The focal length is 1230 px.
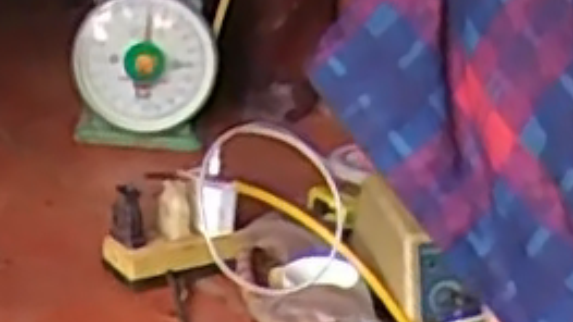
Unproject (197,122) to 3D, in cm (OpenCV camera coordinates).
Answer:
(-8.5, -3.7, 117.7)

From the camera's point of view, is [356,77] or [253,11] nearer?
[356,77]

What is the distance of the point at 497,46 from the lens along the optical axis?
51.8cm

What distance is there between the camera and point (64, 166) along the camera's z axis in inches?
44.47

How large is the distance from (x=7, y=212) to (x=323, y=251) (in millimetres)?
276

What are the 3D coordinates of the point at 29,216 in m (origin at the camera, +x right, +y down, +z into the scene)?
(-0.215, 0.046, 1.017)

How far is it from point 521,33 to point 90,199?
0.622 meters

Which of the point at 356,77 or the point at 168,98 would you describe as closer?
the point at 356,77

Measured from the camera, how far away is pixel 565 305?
1.720 feet

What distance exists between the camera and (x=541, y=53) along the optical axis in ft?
1.662

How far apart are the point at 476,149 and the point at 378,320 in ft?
1.050

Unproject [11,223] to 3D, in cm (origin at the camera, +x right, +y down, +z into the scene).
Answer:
(-22.6, 5.1, 99.8)

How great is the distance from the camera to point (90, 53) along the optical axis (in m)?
1.171

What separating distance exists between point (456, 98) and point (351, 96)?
0.045m

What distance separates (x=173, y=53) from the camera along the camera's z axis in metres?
1.165

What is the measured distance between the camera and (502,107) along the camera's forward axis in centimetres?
52.6

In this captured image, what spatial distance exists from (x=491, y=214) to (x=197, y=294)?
1.387ft

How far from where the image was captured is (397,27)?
547 mm

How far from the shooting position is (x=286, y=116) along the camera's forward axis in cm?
125.0

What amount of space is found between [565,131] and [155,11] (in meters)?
0.736
